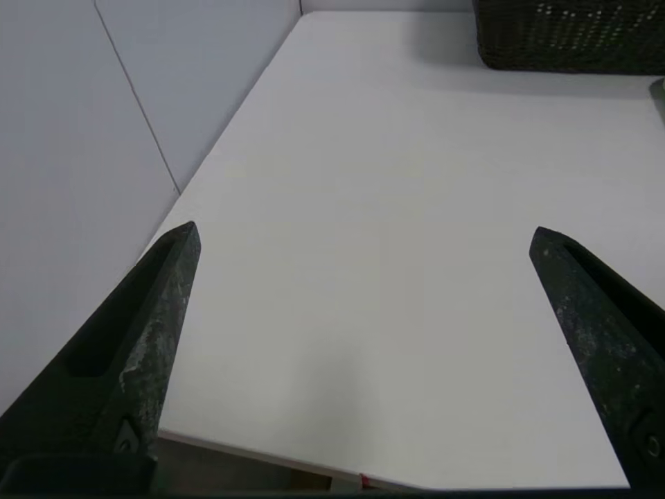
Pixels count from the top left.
Q: Estimate the camera's range to the spot at pixel (340, 45). Give it in mm. A rough figure will do.
A: 569
Q: Tell me the distance from the viewpoint to the spot at pixel (553, 448). Give it in mm. A rough figure will do.
A: 229
Q: How far is the spot at pixel (407, 193) from me, looking through this camera, in mm? A rough figure will do.
A: 369
Q: Find the depth of the spot at pixel (59, 346). Give it in mm. A rough figure will do.
A: 288
Q: How much distance separates the camera from the spot at pixel (382, 267), in mm? A rough figure will do.
A: 320
Q: i need the depth for the spot at pixel (400, 469)
Give it in mm. A rough figure will do.
A: 229
Q: Calculate the distance from the spot at pixel (400, 469) to the spot at pixel (340, 45). Give it in mm. A rough figure will do.
A: 506
Q: What distance separates the spot at pixel (553, 448) from the spot at pixel (59, 346), in mm? A rough figure will do.
A: 301
